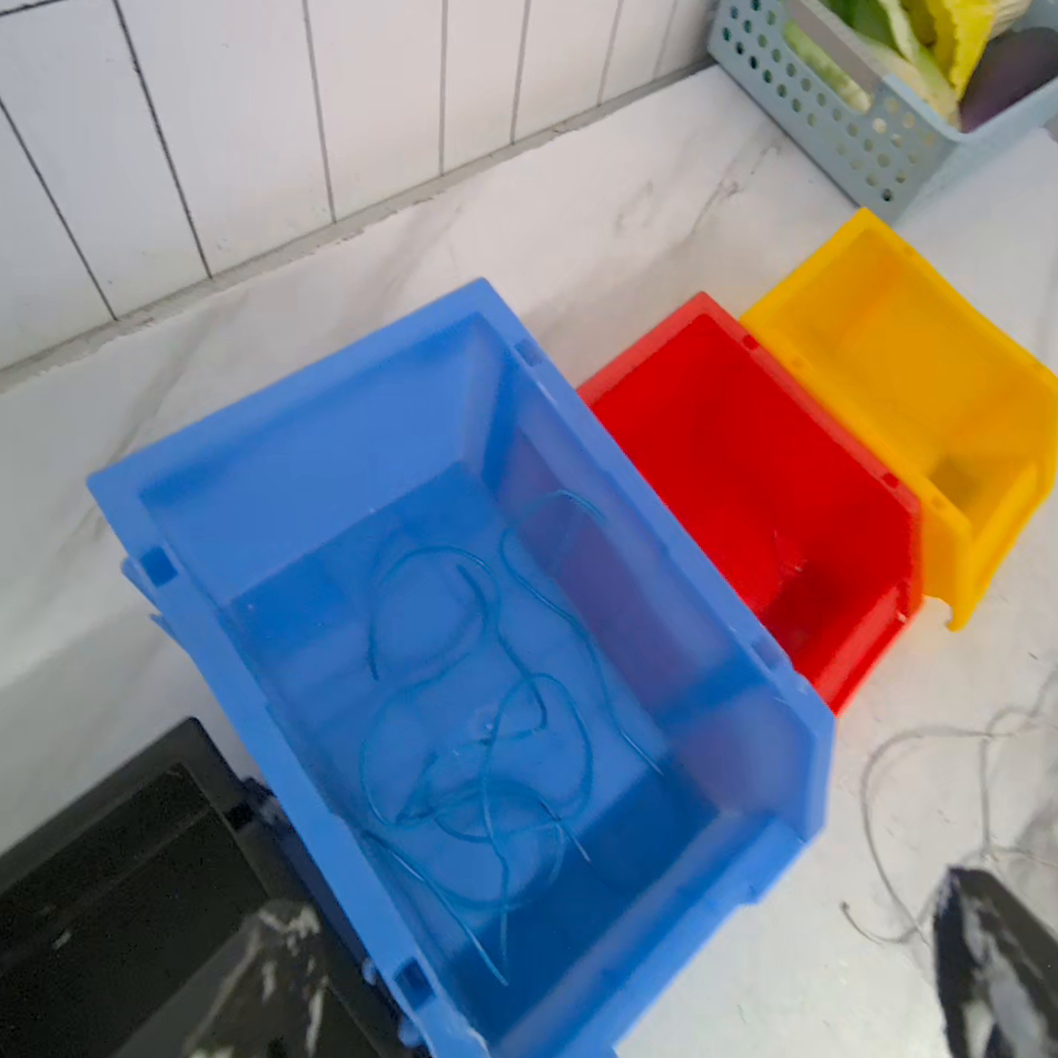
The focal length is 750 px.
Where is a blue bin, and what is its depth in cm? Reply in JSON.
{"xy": [535, 731], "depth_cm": 33.4}
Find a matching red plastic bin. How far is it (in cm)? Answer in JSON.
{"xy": [802, 517], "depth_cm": 37.7}
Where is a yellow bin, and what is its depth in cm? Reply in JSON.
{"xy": [883, 342], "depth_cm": 42.8}
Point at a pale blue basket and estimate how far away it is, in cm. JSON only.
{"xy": [891, 151], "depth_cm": 47.4}
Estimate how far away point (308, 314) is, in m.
0.397
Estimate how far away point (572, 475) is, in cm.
28.9
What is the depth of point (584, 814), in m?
0.326
